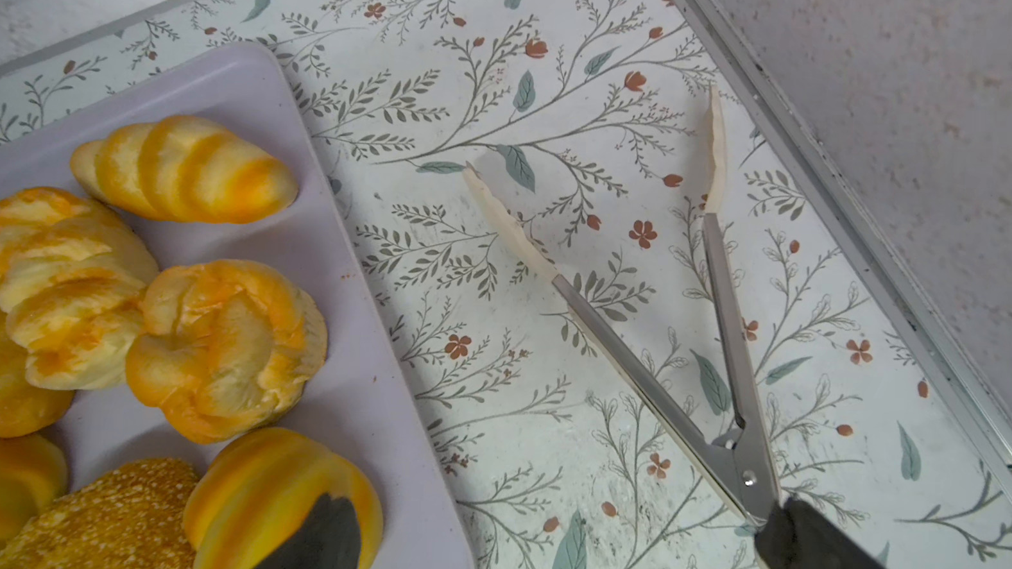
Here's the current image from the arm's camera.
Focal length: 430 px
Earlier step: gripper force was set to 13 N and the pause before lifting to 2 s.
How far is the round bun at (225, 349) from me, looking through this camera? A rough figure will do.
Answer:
approximately 202 millimetres
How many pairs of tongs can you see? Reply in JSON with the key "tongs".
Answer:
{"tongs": 1}
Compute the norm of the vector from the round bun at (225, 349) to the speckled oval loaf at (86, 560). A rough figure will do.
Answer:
approximately 98 millimetres
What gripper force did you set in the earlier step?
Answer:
13 N
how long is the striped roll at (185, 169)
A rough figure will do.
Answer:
approximately 125 millimetres
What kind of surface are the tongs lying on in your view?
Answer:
A white surface with a floral print
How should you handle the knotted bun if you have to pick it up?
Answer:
Grip it gently around its sides so that it isn't squashed.
